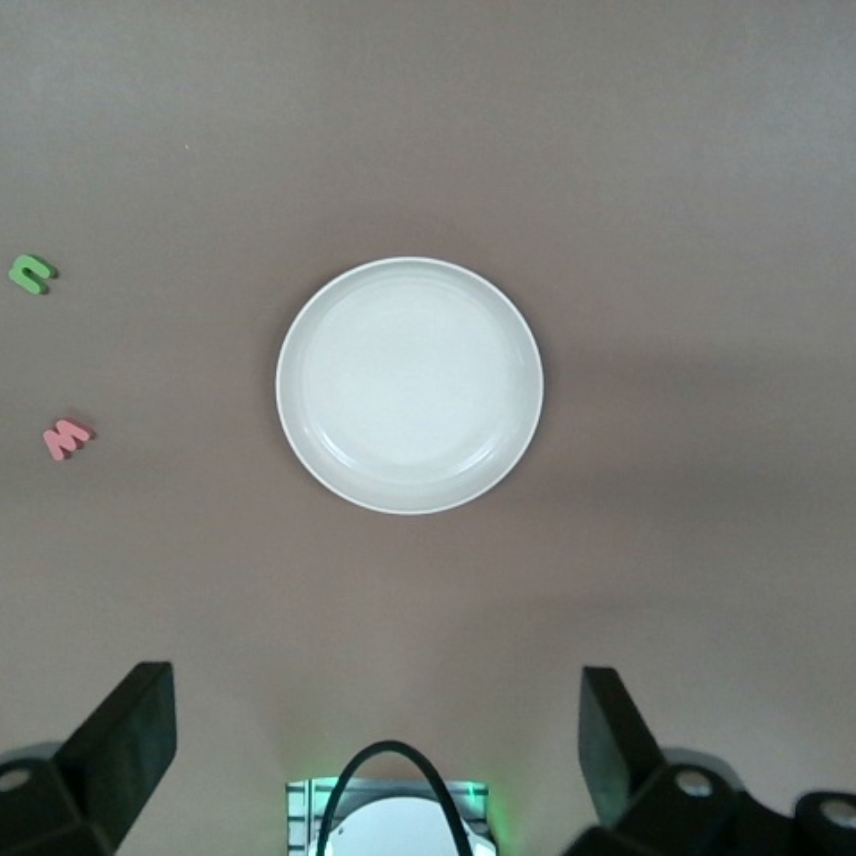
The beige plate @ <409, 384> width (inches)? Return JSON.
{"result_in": 7.9}
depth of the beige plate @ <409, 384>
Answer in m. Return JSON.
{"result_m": 0.532}
